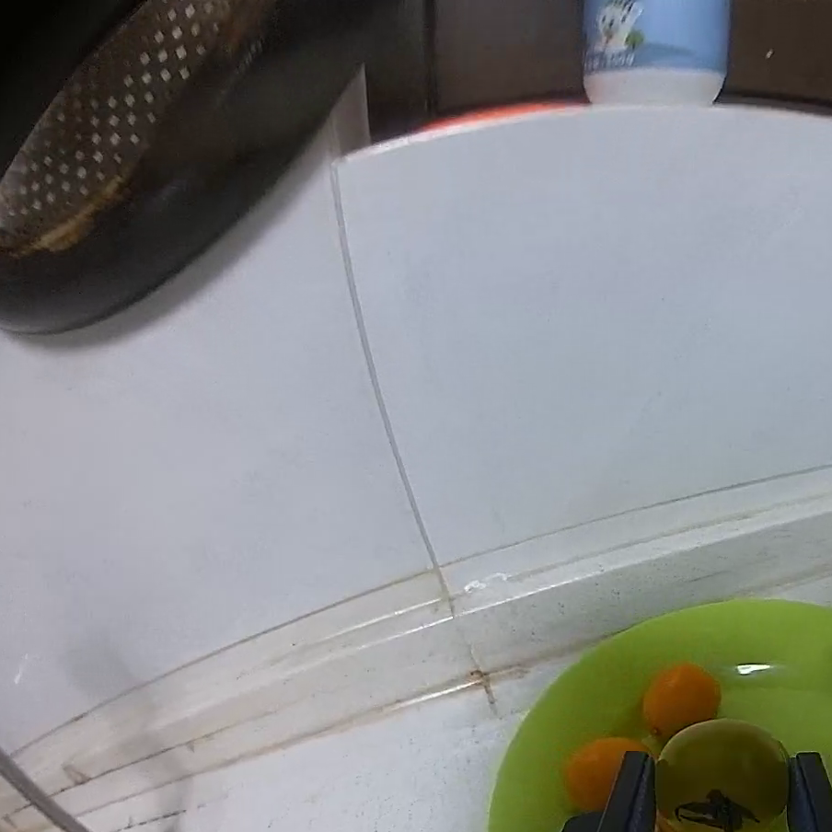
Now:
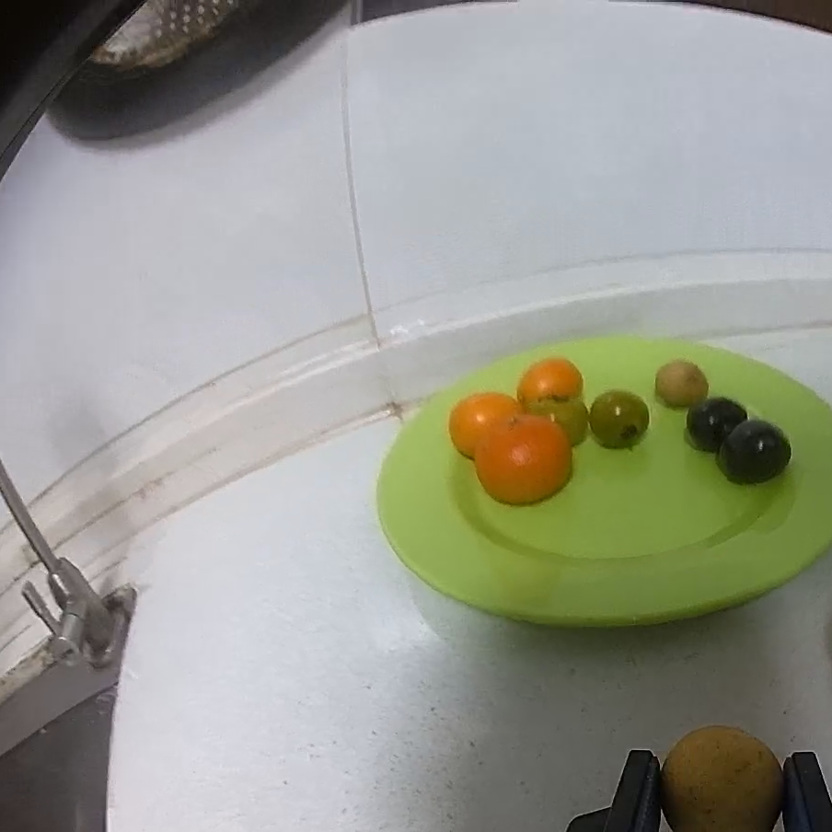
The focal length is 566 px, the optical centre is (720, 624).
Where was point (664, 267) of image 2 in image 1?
[798, 487]
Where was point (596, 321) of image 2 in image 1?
[720, 565]
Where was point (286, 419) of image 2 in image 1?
[351, 686]
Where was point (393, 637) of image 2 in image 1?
out of view
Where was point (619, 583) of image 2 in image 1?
out of view
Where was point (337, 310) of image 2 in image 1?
[393, 565]
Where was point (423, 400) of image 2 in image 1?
[515, 669]
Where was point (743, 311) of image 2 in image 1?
out of view
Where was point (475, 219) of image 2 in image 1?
[561, 449]
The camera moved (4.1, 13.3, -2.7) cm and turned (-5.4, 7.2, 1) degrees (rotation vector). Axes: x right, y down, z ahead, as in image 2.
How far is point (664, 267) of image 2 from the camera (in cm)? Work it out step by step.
In image 1: (798, 487)
Lens distortion: too large to triangulate
Estimated depth: about 31.8 cm
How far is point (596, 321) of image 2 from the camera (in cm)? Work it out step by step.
In image 1: (720, 565)
Lens distortion: too large to triangulate
Estimated depth: about 31.5 cm
